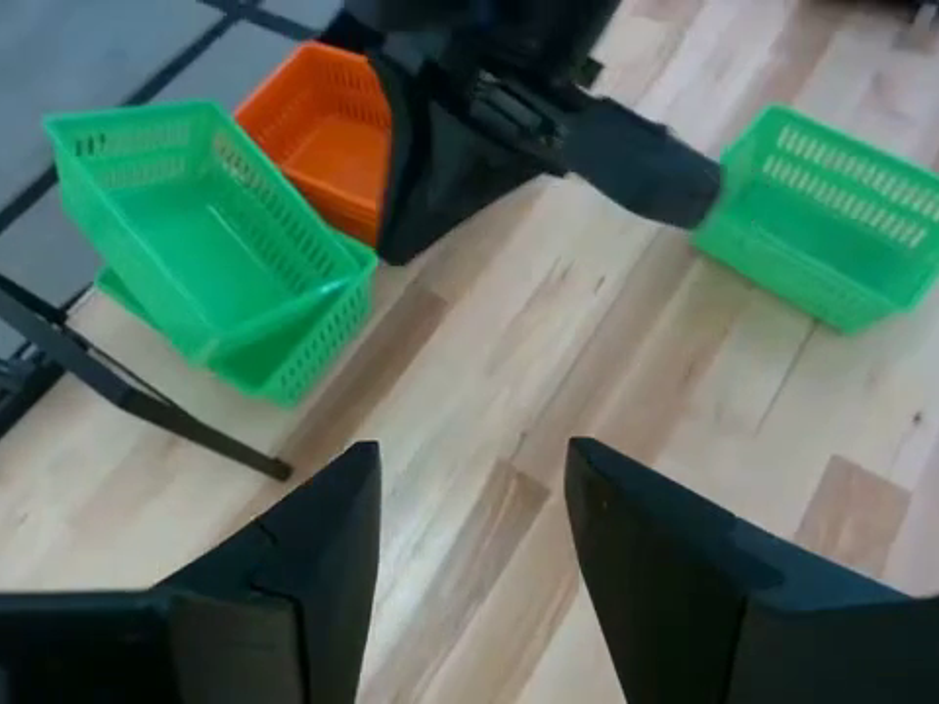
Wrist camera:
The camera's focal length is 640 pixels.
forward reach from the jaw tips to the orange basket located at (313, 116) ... 43.0 cm
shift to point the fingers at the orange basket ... 8.9 cm left / 6.5 cm up
